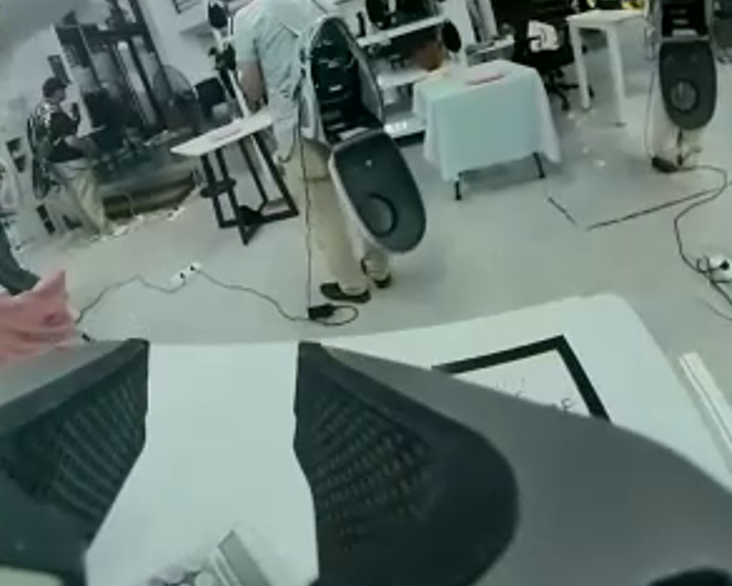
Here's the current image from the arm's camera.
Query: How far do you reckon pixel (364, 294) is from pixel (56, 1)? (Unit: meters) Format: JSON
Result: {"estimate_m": 4.68}
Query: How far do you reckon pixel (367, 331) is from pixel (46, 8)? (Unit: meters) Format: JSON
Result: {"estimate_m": 4.91}
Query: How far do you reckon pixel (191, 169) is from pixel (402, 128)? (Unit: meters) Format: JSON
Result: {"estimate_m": 2.52}
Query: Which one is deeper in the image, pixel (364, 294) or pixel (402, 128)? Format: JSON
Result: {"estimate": "pixel (402, 128)"}
